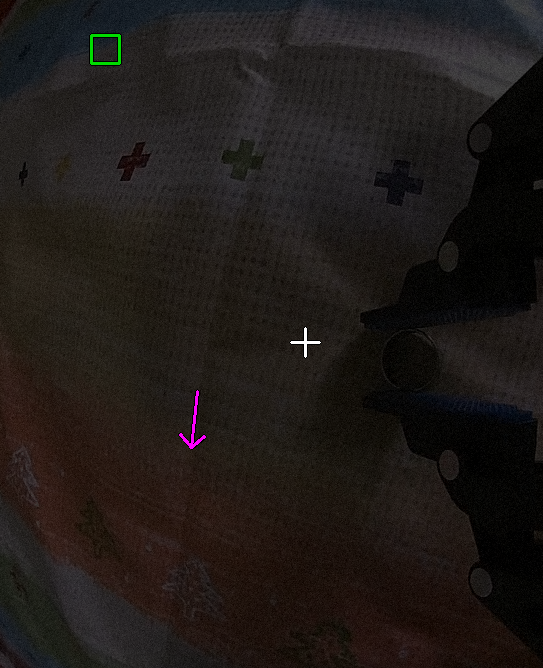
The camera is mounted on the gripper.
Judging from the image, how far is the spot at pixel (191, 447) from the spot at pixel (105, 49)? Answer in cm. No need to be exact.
23cm

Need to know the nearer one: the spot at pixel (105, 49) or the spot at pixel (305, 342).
the spot at pixel (305, 342)

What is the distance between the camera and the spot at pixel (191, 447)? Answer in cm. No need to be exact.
15cm

